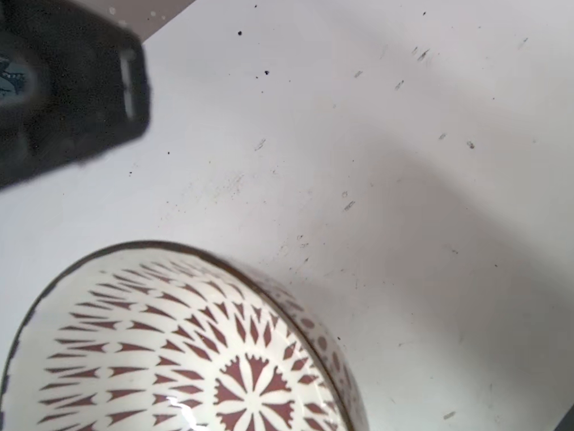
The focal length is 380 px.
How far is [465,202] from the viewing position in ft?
0.895

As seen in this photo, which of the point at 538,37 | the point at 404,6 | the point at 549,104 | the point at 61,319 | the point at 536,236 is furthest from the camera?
the point at 404,6

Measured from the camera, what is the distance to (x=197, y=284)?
128mm

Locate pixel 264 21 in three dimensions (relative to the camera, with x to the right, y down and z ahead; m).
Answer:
(-0.017, -0.180, 0.412)

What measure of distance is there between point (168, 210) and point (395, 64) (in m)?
0.232

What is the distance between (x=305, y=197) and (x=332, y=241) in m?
0.044

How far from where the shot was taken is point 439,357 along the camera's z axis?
235mm

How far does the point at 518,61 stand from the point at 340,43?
163mm

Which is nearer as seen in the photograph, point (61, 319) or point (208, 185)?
point (61, 319)

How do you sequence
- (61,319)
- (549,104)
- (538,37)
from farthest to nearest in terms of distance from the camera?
(538,37), (549,104), (61,319)

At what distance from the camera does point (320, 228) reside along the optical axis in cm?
30.0

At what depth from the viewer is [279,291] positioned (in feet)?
0.329

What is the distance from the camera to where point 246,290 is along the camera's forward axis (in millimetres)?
114

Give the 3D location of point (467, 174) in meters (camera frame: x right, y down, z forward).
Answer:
(0.143, -0.030, 0.282)

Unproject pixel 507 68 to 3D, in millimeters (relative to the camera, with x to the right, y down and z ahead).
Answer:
(192, -121, 311)

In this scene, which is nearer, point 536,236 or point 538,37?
point 536,236

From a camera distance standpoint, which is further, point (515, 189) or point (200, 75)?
point (200, 75)

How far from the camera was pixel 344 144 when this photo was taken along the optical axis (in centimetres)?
32.5

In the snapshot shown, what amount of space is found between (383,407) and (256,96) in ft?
0.898

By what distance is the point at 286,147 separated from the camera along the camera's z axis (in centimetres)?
34.1

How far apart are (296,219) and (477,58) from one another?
8.25 inches

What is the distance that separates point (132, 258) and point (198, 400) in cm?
5.4

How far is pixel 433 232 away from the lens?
0.271 metres
